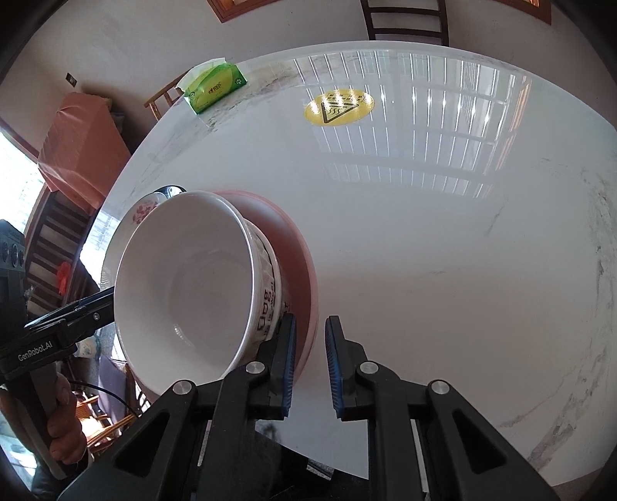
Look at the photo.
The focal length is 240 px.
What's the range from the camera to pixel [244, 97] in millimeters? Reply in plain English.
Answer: The range from the camera to pixel [244, 97] is 374 mm.
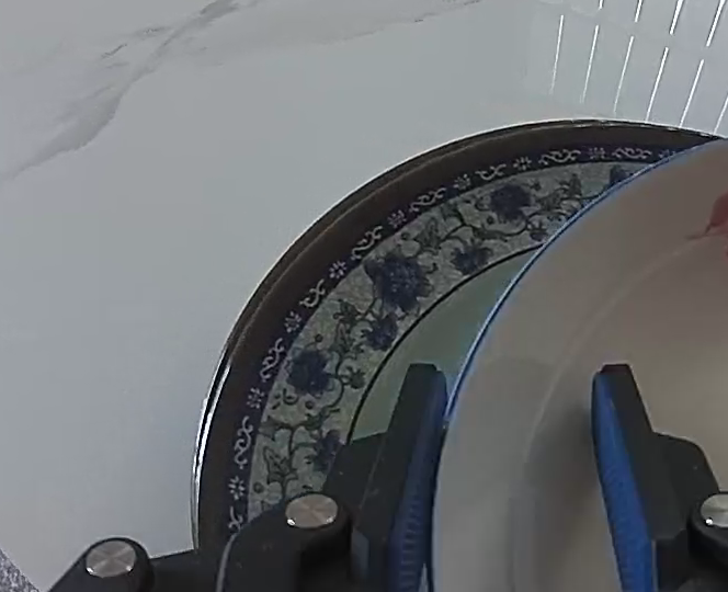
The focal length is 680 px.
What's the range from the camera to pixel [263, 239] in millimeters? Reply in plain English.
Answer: The range from the camera to pixel [263, 239] is 206 mm.
